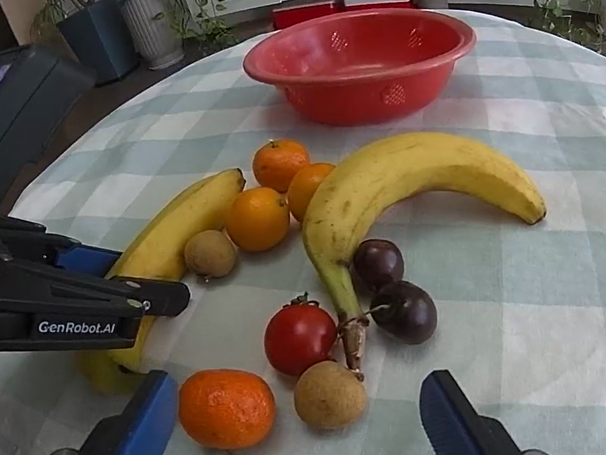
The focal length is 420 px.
Were the mandarin @ (226,407) swapped with the longan @ (330,395), would the mandarin @ (226,407) move toward the right side of the frame? -> Yes.
Once the image is turned upside down by a half-turn rotation, is the longan @ (330,395) on the right or left of the mandarin @ (226,407)? -> Left.
